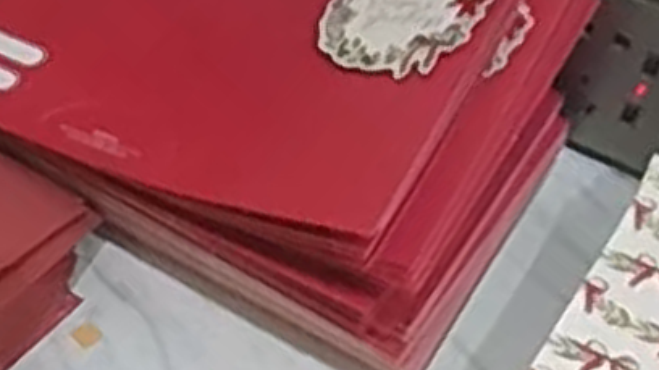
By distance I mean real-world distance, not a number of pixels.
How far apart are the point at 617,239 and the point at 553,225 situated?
0.074 m

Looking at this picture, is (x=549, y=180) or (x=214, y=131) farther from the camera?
(x=549, y=180)

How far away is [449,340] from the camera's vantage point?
0.500 m

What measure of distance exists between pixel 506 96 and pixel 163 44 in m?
0.149

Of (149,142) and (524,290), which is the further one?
(524,290)

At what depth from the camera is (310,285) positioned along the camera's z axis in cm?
44.1

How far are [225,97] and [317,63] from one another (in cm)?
4.0

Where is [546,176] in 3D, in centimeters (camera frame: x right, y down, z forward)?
(10.3, -0.4, 57.6)

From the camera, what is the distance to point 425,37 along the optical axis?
1.545ft

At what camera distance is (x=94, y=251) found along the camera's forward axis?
50.0 centimetres

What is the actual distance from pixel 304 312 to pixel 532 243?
0.137m

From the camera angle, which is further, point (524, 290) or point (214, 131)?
point (524, 290)

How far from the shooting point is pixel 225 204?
0.436 meters

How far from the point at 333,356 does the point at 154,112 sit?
12.5 centimetres

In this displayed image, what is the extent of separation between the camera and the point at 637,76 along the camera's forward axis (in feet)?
1.823

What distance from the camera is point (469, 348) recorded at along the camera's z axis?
1.641 feet

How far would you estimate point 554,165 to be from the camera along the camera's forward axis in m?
0.583

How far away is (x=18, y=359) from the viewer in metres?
0.453

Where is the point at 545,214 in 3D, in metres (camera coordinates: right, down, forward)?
(0.100, 0.013, 0.562)

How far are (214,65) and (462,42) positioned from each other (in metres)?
0.105

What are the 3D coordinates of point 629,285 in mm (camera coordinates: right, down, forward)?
(114, 38, 468)
